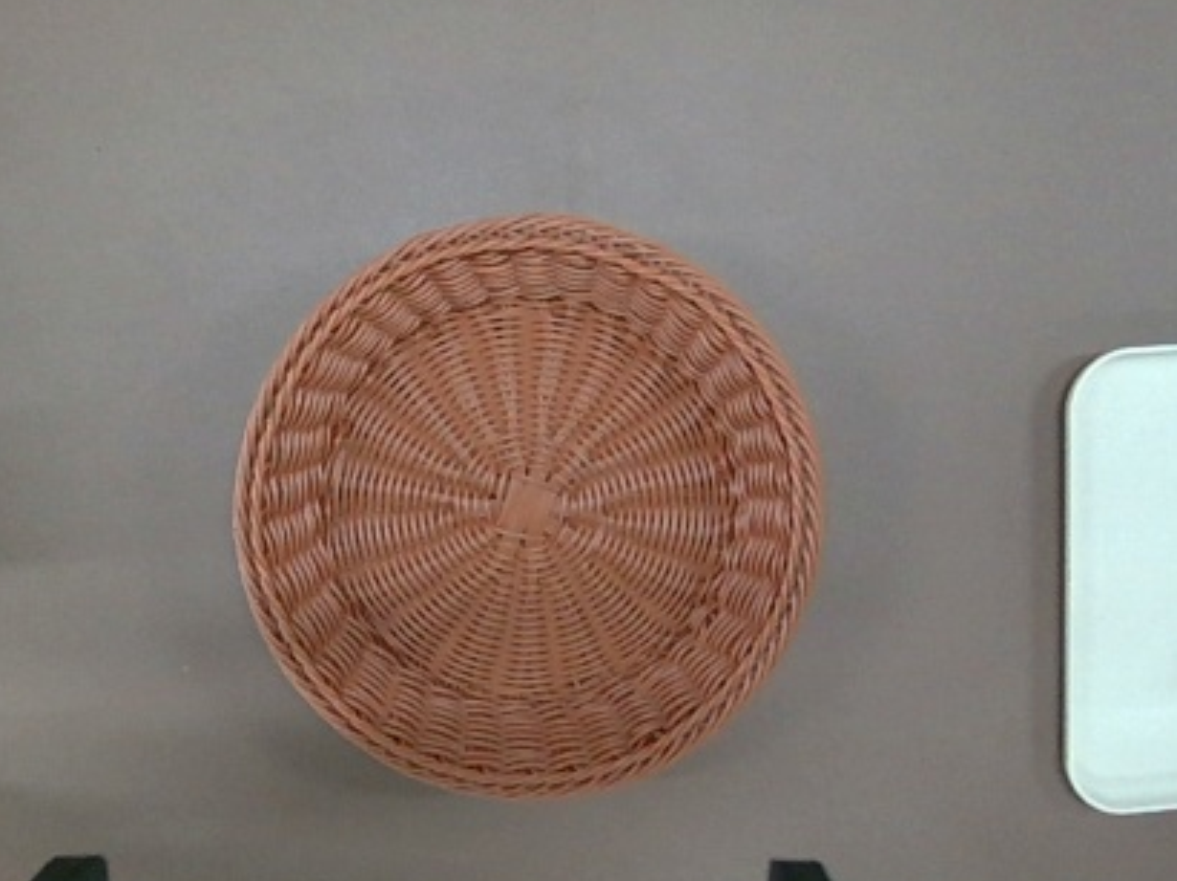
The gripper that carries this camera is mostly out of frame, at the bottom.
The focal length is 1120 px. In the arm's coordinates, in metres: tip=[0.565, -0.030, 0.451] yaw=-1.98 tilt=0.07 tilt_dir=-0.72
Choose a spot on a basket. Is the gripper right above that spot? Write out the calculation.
Basket: pixel (529, 509)
Where the gripper would land: (486, 533)
Offset right in the image ≈ 0.023 m
Offset up in the image ≈ 0.012 m
Image right, in the arm's axes = (cos(yaw), sin(yaw)) = (cos(-1.98), sin(-1.98)) = (-0.398, -0.917)
Image up, in the arm's axes = (-sin(yaw), cos(yaw)) = (0.917, -0.398)
Move = offset right × image right + offset up × image up = 0.023 × (-0.398, -0.917) + 0.012 × (0.917, -0.398) = (0.002, -0.026) m
Target = tip + move = (0.565, -0.030) + (0.002, -0.026) = (0.567, -0.056) m
Distance to move = √(0.002² + (-0.026)²) = 0.026 m
Lined up (within 0.02 m)? 0.026 ≥ 0.02, so no
